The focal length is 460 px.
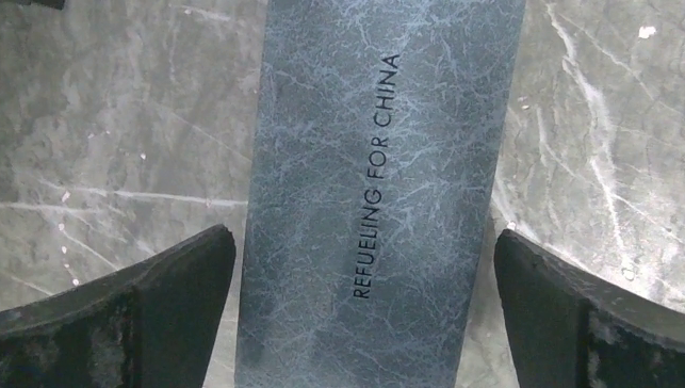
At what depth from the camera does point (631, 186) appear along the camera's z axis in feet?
0.469

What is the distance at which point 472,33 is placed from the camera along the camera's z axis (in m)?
0.111

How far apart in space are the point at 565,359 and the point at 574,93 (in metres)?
0.089

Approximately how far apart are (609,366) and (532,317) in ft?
0.124

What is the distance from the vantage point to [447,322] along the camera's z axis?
0.416 feet

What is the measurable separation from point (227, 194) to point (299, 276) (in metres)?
0.052

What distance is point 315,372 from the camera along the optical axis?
13.7 centimetres

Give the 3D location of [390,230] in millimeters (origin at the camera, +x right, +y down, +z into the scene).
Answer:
(13, 10, 124)

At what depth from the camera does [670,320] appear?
7.2 centimetres

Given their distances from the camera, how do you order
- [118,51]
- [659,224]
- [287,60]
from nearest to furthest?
[287,60], [659,224], [118,51]

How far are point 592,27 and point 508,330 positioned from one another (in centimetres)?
9.7

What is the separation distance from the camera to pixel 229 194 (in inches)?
6.63

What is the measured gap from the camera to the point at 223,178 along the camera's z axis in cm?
16.8

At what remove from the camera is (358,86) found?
0.118 meters

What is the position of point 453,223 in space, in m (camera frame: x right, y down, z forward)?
(0.030, 0.008, 0.121)

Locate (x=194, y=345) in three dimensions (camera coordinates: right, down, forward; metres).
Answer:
(-0.037, 0.039, 0.122)

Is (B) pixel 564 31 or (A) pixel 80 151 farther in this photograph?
(A) pixel 80 151

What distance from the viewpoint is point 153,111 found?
0.168 m

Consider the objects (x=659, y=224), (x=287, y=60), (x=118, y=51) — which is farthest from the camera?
(x=118, y=51)

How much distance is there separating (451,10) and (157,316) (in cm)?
9.8

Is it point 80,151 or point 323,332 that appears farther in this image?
point 80,151

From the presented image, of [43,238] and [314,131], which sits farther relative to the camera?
[43,238]
